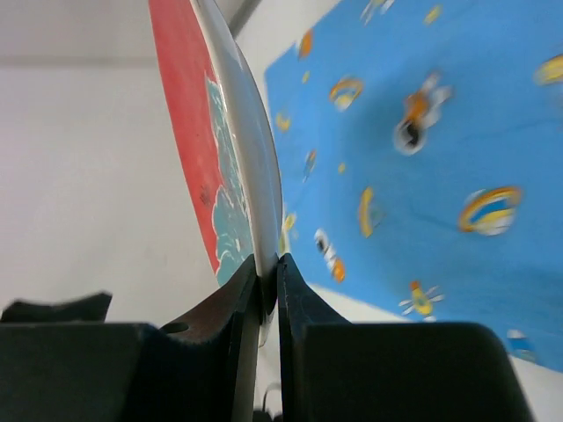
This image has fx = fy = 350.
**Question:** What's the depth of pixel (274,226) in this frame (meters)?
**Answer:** Around 0.128 m

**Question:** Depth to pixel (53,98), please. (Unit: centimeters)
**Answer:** Around 71.3 cm

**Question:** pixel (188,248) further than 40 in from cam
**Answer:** No

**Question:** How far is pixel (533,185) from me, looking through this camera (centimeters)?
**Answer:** Around 23.3 cm

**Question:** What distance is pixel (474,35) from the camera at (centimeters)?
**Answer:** Around 25.2 cm

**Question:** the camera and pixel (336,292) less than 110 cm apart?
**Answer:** Yes

